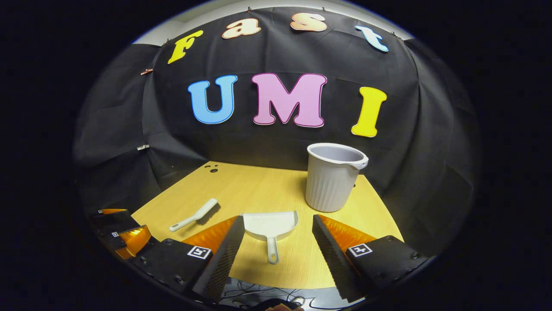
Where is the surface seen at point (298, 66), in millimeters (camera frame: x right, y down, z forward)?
(105, -497, 512)

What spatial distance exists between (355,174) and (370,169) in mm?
462

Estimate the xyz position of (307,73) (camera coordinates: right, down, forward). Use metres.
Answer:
(0.146, -0.454, 0.521)

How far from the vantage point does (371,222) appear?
39.6cm

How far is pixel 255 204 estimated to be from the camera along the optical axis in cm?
53.1

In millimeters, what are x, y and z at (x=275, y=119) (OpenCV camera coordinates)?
(-4, -225, 675)

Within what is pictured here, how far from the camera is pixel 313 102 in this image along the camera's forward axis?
1.948 feet

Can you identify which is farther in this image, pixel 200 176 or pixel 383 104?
pixel 200 176

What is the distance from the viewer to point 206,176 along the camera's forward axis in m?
0.719

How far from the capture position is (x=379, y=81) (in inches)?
17.79

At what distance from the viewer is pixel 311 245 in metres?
0.333

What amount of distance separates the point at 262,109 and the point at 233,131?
0.735 ft

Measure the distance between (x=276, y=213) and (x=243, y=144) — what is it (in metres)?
0.485

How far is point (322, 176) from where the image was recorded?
1.383ft

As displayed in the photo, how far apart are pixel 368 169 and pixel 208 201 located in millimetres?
876

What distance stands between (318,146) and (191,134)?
798 mm

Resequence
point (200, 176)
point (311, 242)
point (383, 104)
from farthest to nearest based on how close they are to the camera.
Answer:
1. point (200, 176)
2. point (383, 104)
3. point (311, 242)

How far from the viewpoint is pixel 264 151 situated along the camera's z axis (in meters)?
0.781

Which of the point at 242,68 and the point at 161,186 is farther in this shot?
the point at 161,186

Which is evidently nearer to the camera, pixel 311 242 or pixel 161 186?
pixel 311 242

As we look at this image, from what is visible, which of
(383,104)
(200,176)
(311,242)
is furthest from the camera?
(200,176)

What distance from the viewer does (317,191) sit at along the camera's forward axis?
459 mm

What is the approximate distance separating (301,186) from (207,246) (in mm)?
623
